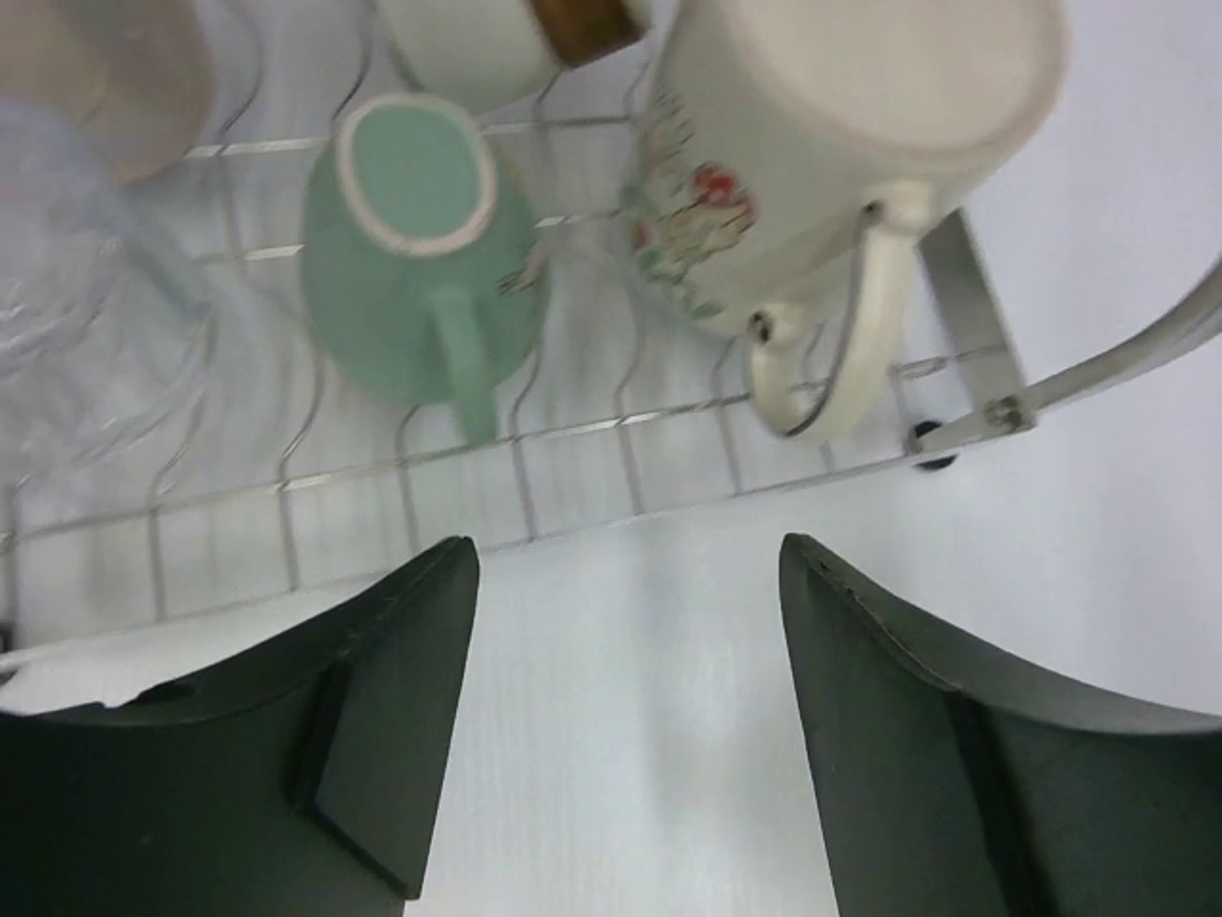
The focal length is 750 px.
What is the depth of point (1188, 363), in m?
0.396
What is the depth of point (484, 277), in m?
0.215
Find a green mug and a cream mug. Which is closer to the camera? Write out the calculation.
Green mug: at (426, 285), depth ≈ 20.8 cm
Cream mug: at (816, 132), depth ≈ 17.9 cm
Compare the depths: 17.9 < 20.8
Closer: cream mug
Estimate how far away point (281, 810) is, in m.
0.069
